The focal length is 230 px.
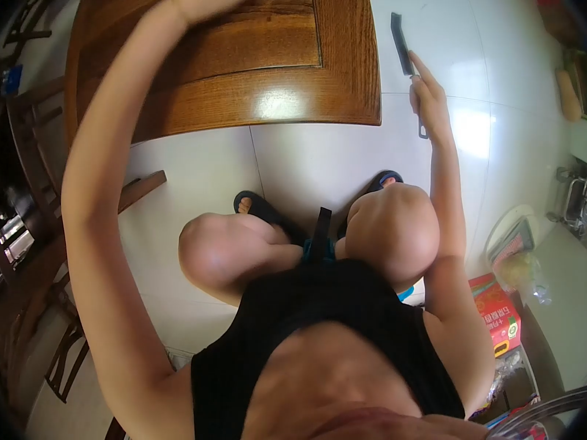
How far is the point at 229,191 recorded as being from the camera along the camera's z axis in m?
0.705

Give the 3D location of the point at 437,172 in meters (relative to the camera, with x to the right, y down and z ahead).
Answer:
(0.226, -0.074, 0.296)

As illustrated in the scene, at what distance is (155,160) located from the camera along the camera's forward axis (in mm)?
714

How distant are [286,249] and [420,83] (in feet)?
1.294

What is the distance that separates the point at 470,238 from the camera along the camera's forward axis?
0.720m

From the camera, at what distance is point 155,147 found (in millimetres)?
706

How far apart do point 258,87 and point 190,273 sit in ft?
0.872

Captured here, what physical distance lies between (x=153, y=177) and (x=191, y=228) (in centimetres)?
51.1

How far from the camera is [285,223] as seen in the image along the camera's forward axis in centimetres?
72.2

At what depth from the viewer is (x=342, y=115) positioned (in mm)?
181

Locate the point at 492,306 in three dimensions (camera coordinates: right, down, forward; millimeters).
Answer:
(905, 400, 663)

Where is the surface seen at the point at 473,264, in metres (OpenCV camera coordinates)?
(0.822, 0.207, 0.772)

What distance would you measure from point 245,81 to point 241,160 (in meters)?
0.508

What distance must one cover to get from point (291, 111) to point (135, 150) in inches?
33.57

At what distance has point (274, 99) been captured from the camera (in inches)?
7.06

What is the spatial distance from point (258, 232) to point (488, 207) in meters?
0.894

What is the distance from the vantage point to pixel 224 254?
0.319 metres

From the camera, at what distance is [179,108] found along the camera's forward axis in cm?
18.9
